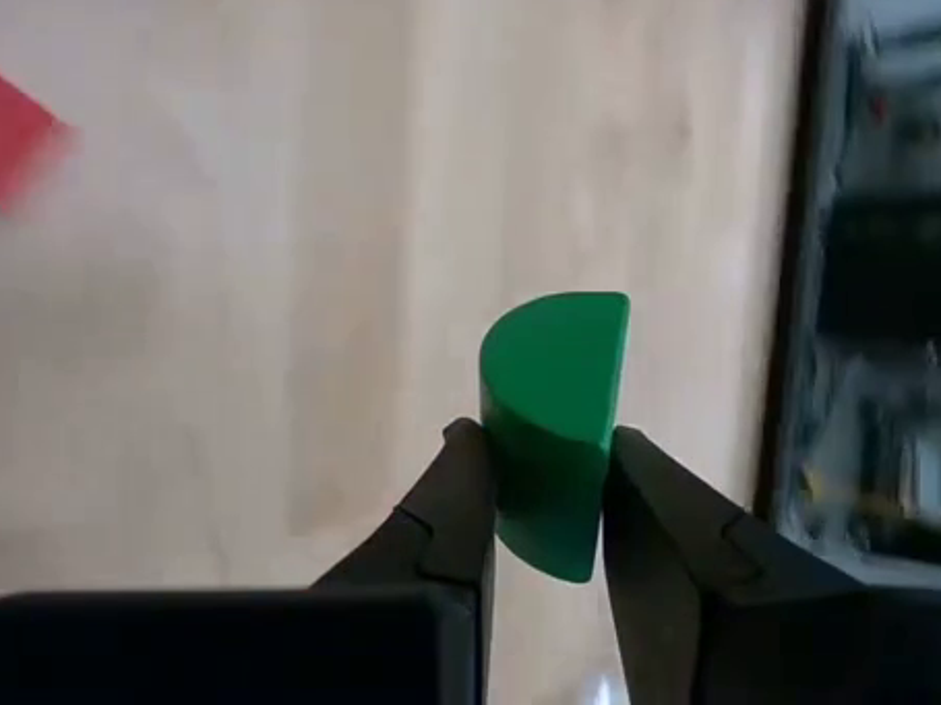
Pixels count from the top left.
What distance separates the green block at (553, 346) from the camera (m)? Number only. 0.110
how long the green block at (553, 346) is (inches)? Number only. 1.8
